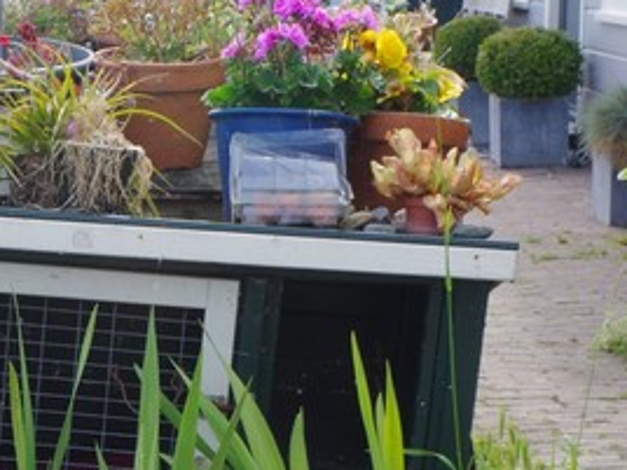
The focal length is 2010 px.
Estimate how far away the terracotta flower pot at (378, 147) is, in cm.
481.6
